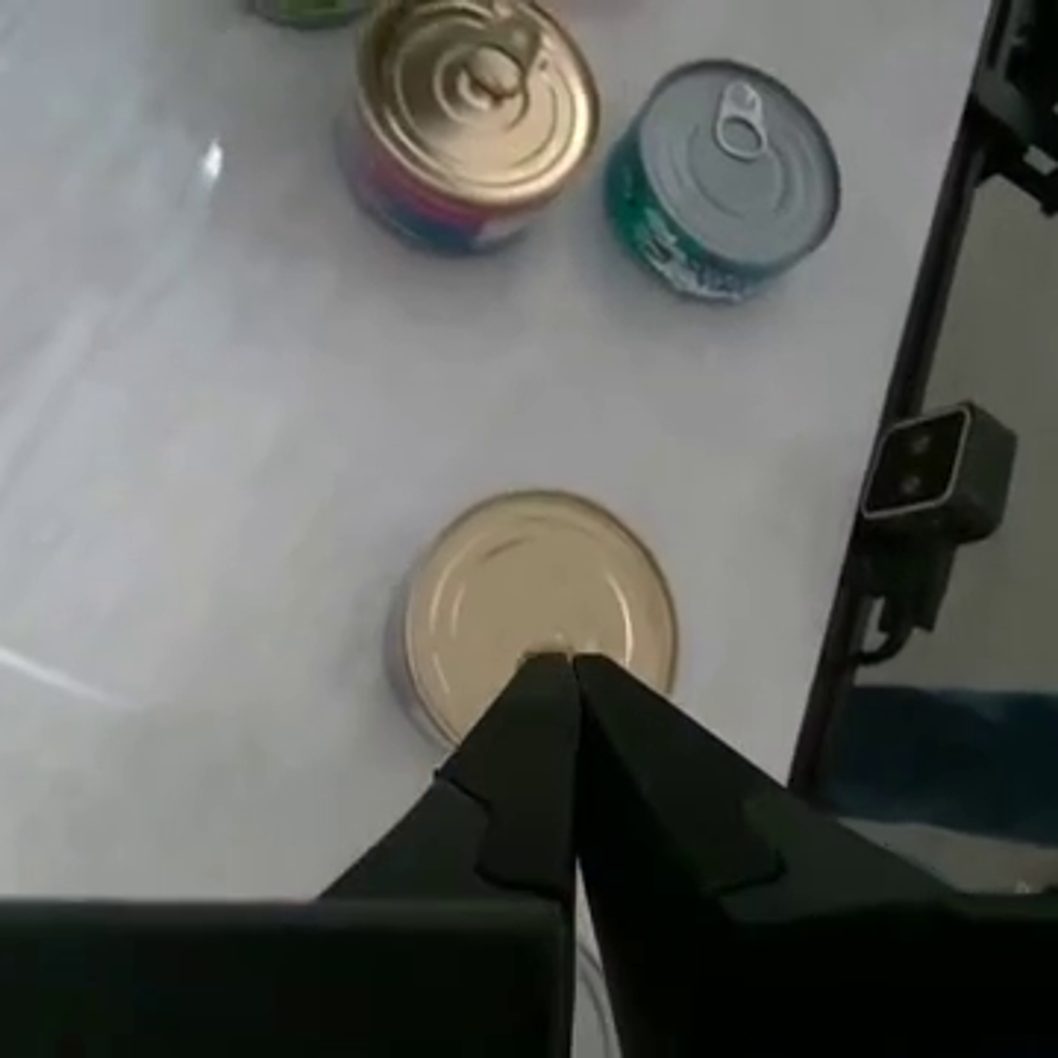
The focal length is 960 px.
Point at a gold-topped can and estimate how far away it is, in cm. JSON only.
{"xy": [471, 119], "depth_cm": 31.6}
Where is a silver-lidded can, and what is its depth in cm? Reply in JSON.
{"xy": [727, 171], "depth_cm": 35.8}
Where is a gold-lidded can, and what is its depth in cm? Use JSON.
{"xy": [536, 583], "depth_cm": 28.7}
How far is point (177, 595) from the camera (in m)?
0.296
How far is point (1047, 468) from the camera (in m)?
1.638
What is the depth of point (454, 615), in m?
0.276
